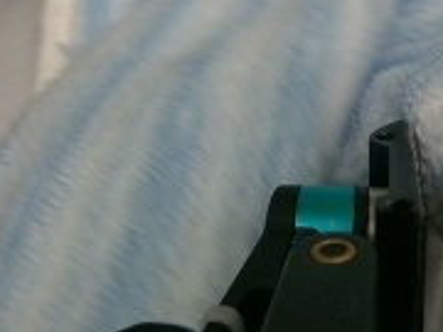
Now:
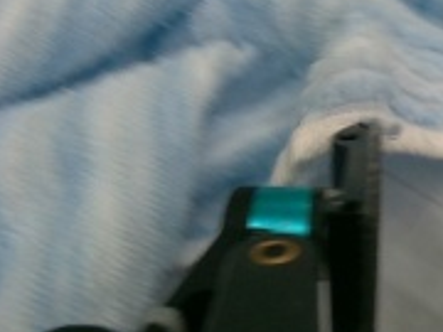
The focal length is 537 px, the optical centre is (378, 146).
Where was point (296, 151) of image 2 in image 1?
moved
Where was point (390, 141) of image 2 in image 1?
moved
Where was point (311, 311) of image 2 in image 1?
on the gripper
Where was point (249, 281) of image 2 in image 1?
on the gripper
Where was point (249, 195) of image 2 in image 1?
on the gripper
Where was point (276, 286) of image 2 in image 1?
on the gripper
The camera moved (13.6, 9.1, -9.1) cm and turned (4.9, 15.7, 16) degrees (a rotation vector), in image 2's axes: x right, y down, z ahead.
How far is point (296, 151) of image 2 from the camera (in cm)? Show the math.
Same point in image 1: it moved, so can't triangulate
Estimated depth ≈ 11.5 cm
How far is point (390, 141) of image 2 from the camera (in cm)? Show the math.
Same point in image 1: it moved, so can't triangulate
Estimated depth ≈ 11.2 cm
